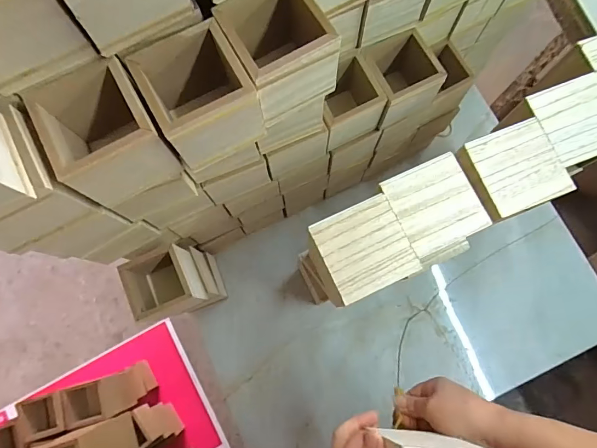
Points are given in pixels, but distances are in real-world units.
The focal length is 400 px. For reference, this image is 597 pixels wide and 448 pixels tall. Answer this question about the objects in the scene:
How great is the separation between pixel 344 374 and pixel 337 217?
0.557 m

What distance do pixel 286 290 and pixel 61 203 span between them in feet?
1.885

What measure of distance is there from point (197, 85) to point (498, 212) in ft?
1.134

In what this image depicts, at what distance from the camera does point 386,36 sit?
0.564 meters

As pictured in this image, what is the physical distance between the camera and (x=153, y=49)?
36.4cm

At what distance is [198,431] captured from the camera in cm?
132.9

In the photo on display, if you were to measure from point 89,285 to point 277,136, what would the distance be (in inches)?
46.59

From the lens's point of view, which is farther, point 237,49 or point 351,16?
point 351,16

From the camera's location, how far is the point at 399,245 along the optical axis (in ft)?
1.348

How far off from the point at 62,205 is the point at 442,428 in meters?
0.449

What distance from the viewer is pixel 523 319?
0.919 metres

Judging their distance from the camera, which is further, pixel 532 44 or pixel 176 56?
pixel 532 44

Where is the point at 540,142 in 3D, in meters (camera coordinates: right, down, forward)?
(0.268, -0.091, 0.437)

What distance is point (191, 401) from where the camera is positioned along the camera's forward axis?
1.350 m

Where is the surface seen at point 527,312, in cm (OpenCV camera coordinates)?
(52.5, 20.4, 90.6)

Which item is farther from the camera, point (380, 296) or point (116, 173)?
point (380, 296)

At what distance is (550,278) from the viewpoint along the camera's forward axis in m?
0.900

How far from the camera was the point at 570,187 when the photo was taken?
427mm

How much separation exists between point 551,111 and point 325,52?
0.902 ft

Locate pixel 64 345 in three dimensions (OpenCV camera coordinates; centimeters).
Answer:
(-79.1, 41.2, 133.8)

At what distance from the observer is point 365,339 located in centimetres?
86.7

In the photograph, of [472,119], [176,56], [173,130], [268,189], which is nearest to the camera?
[173,130]

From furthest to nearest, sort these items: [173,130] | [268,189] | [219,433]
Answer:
1. [219,433]
2. [268,189]
3. [173,130]
